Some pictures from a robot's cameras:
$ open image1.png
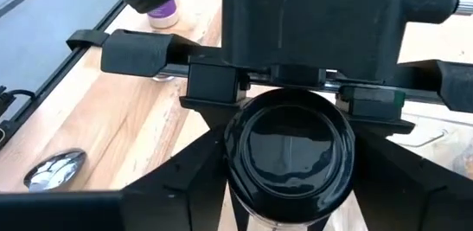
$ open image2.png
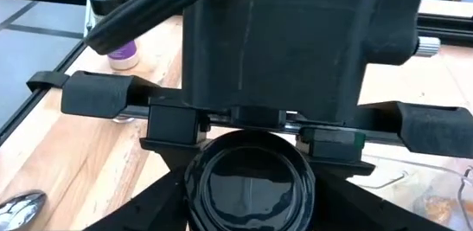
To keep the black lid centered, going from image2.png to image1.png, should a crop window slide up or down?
up
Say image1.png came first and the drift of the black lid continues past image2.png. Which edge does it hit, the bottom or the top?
the bottom
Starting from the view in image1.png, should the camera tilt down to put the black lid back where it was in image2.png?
no
